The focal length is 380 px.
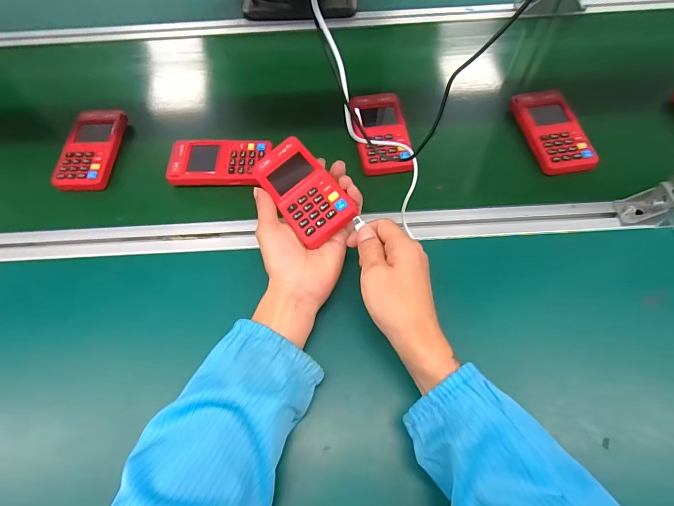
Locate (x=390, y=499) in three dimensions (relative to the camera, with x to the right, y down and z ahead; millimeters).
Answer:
(46, 218, 340)

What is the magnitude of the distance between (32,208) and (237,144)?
109.5cm

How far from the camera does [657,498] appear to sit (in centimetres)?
34.6

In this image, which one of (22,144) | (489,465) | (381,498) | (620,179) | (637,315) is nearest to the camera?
(489,465)

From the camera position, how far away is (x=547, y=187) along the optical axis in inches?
34.71

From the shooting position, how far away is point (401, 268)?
34.2 centimetres

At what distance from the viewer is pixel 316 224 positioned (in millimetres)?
407

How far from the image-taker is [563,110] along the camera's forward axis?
0.53 meters

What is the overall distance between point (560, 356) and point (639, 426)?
85 millimetres

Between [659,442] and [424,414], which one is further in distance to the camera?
[659,442]

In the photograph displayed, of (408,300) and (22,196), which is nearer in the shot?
(408,300)

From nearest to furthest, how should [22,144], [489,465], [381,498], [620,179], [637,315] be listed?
[489,465] → [381,498] → [637,315] → [620,179] → [22,144]

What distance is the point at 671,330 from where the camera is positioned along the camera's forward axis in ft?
1.32

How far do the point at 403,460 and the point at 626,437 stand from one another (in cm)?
21.2

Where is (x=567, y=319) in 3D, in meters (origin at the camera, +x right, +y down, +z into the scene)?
(0.249, 0.072, 0.424)

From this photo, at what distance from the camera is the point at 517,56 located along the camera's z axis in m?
0.75

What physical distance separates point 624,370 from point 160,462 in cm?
43.9

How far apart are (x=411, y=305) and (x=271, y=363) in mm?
136

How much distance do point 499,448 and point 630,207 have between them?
1.132ft

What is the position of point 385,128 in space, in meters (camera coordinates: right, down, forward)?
(0.065, -0.170, 0.522)

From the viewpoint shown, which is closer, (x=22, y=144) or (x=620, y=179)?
(x=620, y=179)

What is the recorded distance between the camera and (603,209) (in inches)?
18.84

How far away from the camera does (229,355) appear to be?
0.35 m
